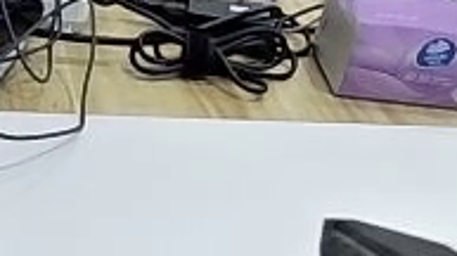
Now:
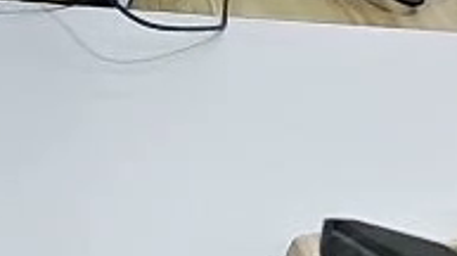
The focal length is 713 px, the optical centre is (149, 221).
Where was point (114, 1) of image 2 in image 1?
out of view
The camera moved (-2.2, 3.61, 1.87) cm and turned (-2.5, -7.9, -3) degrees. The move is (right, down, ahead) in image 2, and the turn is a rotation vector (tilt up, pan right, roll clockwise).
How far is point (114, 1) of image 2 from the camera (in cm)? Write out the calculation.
Same point in image 1: out of view, so can't triangulate
Depth ≈ 44.3 cm
